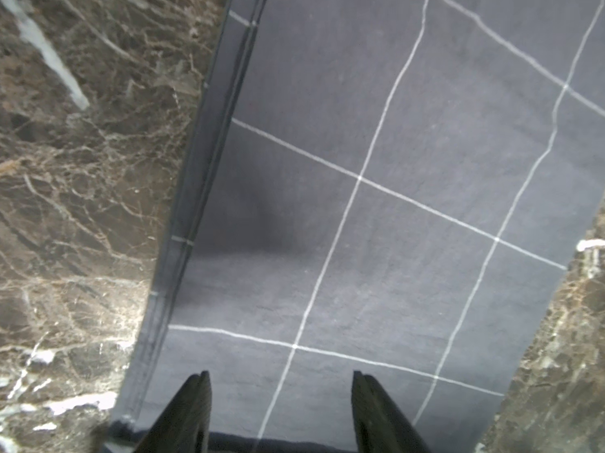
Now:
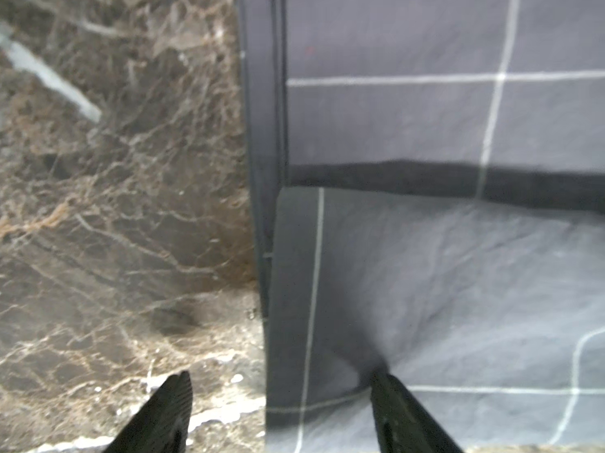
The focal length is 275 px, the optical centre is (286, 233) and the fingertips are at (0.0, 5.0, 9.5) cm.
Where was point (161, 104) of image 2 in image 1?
[146, 120]
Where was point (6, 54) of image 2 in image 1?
[17, 23]
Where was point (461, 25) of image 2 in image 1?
[345, 138]
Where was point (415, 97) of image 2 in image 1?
[310, 167]
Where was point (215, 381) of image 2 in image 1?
[106, 364]
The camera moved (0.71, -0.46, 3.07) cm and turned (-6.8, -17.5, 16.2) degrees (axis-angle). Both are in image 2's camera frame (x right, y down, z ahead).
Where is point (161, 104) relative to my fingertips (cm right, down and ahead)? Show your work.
Same point in image 1: (146, 120)
Lens distortion: small
Corrected for the turn = (146, 120) rotated by (6.8, 17.5, -16.2) degrees = (208, 126)
Shift in x = 208 - 161 = 47 px
Pixels from centre = 208 - 286 = -78 px
Depth = (focal length * move right - pixels from centre * move ahead) / shift = (275 * 0.71 - (-78) * 3.07) / 47 = (195.25 - (-239.46)) / 47 = 434.71 / 47 = 9.2 cm
Right of the camera ~ -4.2 cm
Down from the camera ~ -4.1 cm
From the fingertips = (right, down, depth) - fingertips = (-4.2, -4.1, 9.2) - (0.0, 5.0, 9.5) = (-4.2, -9.1, -0.3) cm
Is that point where the fingertips would close? no
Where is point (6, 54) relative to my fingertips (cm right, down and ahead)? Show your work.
Same point in image 1: (17, 23)
Lens distortion: small
Corrected for the turn = (17, 23) rotated by (6.8, 17.5, -16.2) degrees = (94, 87)
Shift in x = 94 - 6 = 88 px
Pixels from centre = 94 - 286 = -192 px
Depth = (focal length * move right - pixels from centre * move ahead) / shift = (275 * 0.71 - (-192) * 3.07) / 88 = (195.25 - (-589.44)) / 88 = 784.69 / 88 = 8.9 cm
Right of the camera ~ -9.1 cm
Down from the camera ~ -5.5 cm
From the fingertips = (right, down, depth) - fingertips = (-9.1, -5.5, 8.9) - (0.0, 5.0, 9.5) = (-9.1, -10.5, -0.6) cm
Is that point where the fingertips would close? no
